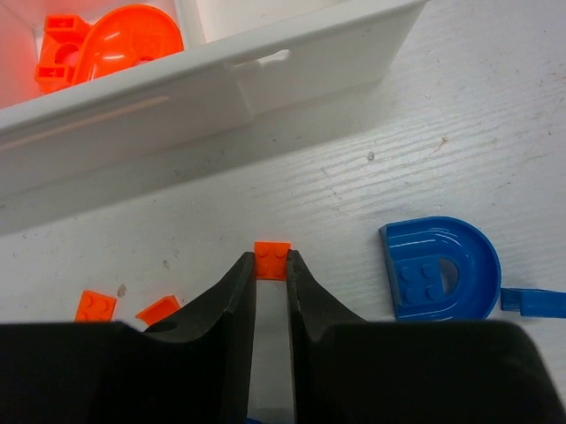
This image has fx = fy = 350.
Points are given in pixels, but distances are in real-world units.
point (66, 75)–point (127, 75) distance: 70 mm
point (127, 75) depth: 103 mm
sensor-to-point (66, 75) distance: 150 mm
camera range to point (80, 168): 161 mm
point (368, 333) z distance from camera: 33 mm
